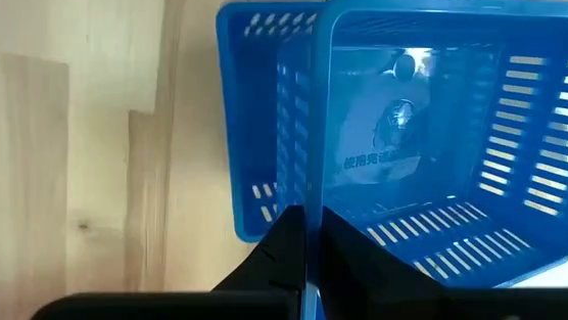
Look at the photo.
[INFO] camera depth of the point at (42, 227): 19.0 centimetres.
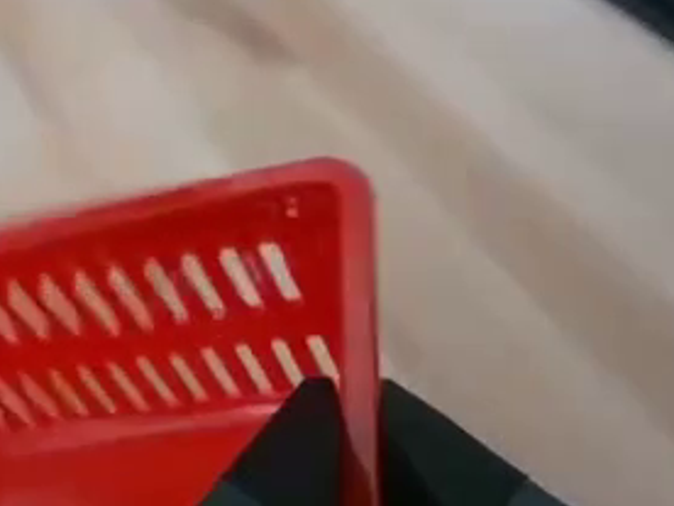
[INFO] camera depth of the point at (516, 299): 22.1 centimetres.
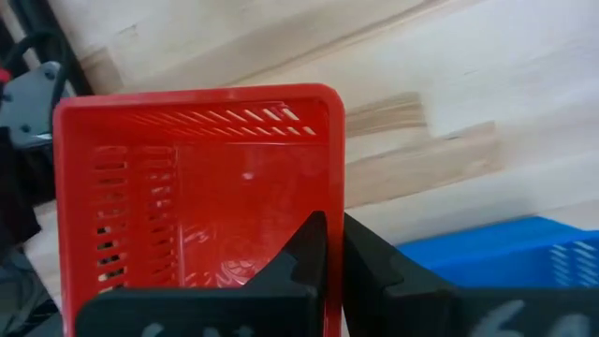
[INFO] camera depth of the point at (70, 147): 11.3 centimetres.
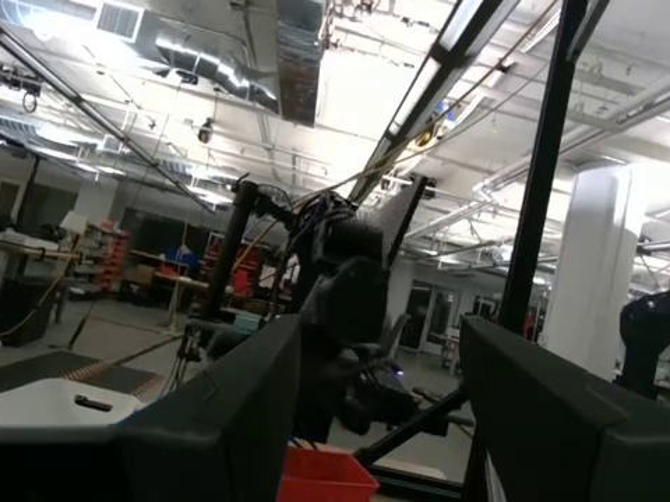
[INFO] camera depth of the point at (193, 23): 317.1 centimetres.
